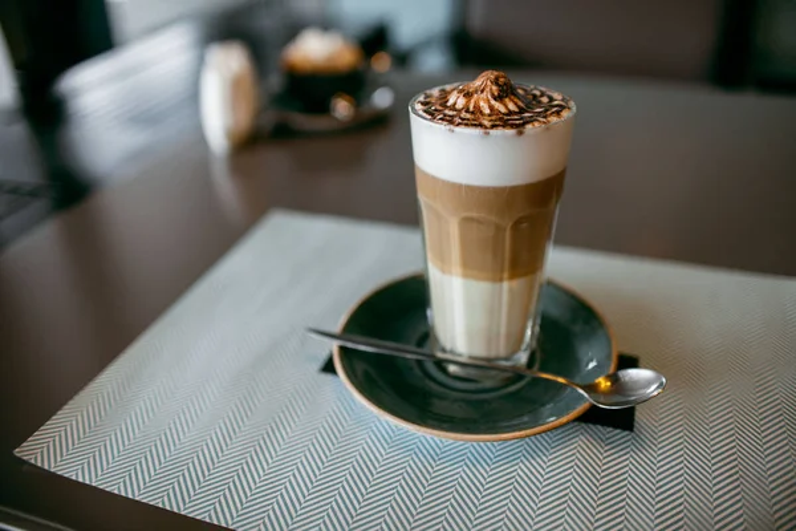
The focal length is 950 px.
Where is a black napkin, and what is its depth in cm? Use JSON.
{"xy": [592, 413], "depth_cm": 49.9}
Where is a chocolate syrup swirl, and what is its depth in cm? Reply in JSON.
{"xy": [494, 104], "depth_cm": 49.0}
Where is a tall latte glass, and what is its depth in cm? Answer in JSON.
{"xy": [488, 209], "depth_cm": 50.8}
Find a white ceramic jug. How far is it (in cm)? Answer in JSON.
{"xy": [227, 96], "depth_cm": 83.4}
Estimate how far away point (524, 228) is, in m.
0.520
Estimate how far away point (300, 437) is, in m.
0.495
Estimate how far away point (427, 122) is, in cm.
48.8
